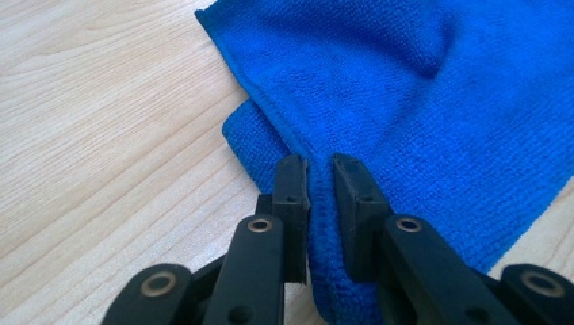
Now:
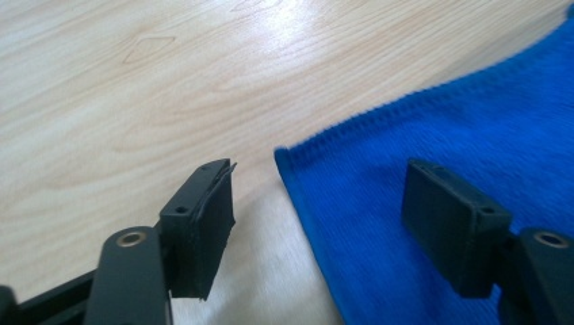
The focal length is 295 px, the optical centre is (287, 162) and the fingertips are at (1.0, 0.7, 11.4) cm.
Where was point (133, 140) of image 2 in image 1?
[102, 22]
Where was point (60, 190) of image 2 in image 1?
[49, 55]
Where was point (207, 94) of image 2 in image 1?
out of view
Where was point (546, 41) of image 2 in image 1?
out of view
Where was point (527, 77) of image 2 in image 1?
out of view
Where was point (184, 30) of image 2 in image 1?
out of view
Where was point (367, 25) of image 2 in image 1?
out of view
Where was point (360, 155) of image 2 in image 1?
[259, 9]
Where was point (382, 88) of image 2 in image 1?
out of view
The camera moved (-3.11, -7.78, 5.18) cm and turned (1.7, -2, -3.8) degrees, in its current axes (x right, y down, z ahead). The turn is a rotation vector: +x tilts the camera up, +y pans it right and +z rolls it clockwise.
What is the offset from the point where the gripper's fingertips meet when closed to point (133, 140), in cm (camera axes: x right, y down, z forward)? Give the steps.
Same point in image 1: (102, 22)
Lens distortion: small
Corrected for the turn = (102, 22) rotated by (-1.7, 2, 3.8) degrees = (127, 24)
Disparity in y = 24 - 140 = -116 px
Pixels from centre = 24 - 162 = -138 px
Depth = (focal length × move down - pixels from centre × move ahead) / disparity = (295 × (-7.78) - (-138) × 5.18) / (-116) = (-2295.1 - (-714.84)) / (-116) = -1580.26 / (-116) = 13.6 cm
Right of the camera = (x - centre x) × depth / focal length = (133 - 287) × 13.6 / 295 = -7.1 cm
Down from the camera = (y - centre y) × depth / focal length = (140 - 162) × 13.6 / 295 = -1.0 cm
From the fingertips = (right, down, depth) - fingertips = (-7.1, -1.0, 13.6) - (1.0, 0.7, 11.4) = (-8.1, -1.7, 2.2) cm
Is that point where the fingertips would close? no
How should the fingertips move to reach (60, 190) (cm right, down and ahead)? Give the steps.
Same point in image 1: (49, 55)
Lens distortion: small
Corrected for the turn = (49, 55) rotated by (-1.7, 2, 3.8) degrees = (75, 53)
Disparity in y = 53 - 190 = -137 px
Pixels from centre = 53 - 162 = -109 px
Depth = (focal length × move down - pixels from centre × move ahead) / disparity = (295 × (-7.78) - (-109) × 5.18) / (-137) = (-2295.1 - (-564.62)) / (-137) = -1730.48 / (-137) = 12.6 cm
Right of the camera = (x - centre x) × depth / focal length = (60 - 287) × 12.6 / 295 = -9.7 cm
Down from the camera = (y - centre y) × depth / focal length = (190 - 162) × 12.6 / 295 = 1.2 cm
From the fingertips = (right, down, depth) - fingertips = (-9.7, 1.2, 12.6) - (1.0, 0.7, 11.4) = (-10.7, 0.5, 1.2) cm
Is that point where the fingertips would close? no
